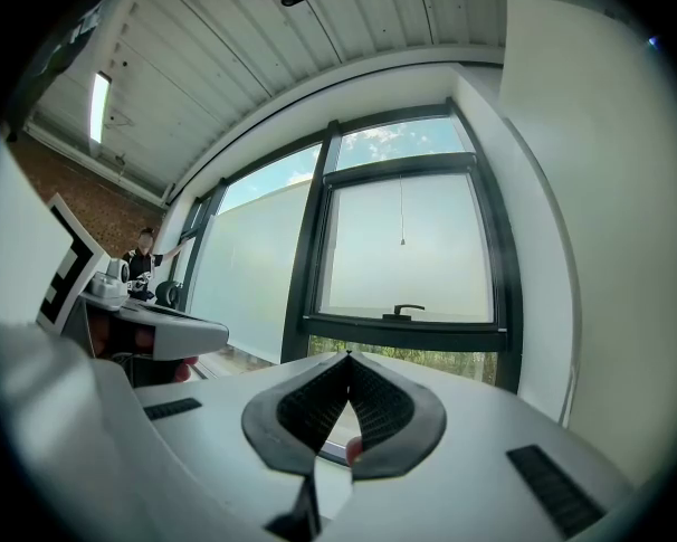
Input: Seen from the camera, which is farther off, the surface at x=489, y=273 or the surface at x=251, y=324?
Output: surface at x=251, y=324
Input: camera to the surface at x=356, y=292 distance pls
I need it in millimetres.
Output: 787
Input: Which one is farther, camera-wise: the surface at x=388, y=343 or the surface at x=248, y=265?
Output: surface at x=248, y=265
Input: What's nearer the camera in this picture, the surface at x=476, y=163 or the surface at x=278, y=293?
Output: surface at x=476, y=163
